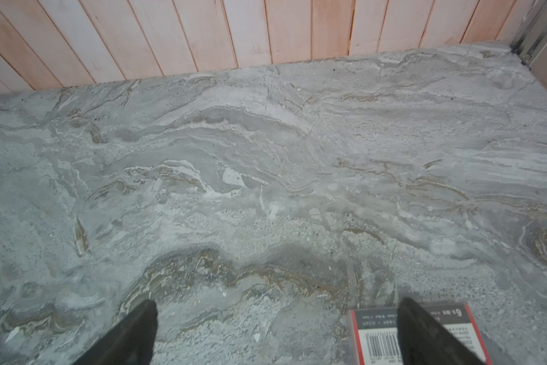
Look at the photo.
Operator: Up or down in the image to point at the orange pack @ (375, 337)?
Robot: down
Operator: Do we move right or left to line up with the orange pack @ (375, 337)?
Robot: right
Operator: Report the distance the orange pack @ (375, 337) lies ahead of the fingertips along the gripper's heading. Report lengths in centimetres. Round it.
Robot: 5
